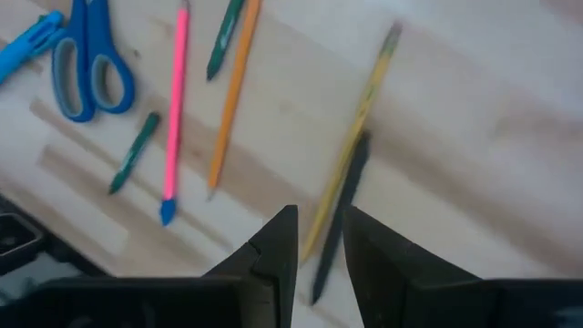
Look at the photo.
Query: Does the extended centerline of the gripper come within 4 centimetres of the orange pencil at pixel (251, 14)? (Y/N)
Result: N
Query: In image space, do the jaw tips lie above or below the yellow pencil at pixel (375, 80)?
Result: below
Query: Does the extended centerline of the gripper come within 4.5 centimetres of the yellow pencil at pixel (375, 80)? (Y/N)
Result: N
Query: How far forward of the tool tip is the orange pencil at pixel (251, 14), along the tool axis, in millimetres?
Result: 137 millimetres
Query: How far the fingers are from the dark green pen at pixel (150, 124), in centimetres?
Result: 18.8 centimetres
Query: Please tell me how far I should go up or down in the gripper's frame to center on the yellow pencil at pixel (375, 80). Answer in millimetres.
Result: up: 40 millimetres
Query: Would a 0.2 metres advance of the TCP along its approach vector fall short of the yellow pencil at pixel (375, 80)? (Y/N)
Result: N
